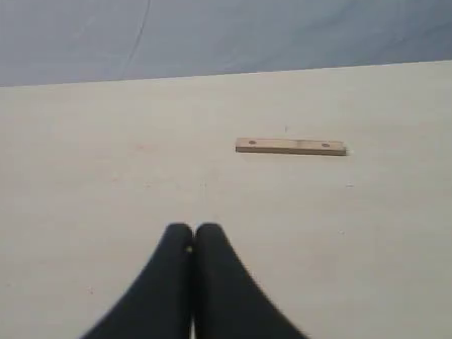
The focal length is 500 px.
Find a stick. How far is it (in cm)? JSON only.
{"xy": [289, 147], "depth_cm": 52.5}
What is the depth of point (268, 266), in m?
0.380
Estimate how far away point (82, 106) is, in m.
0.640
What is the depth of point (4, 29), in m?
0.787
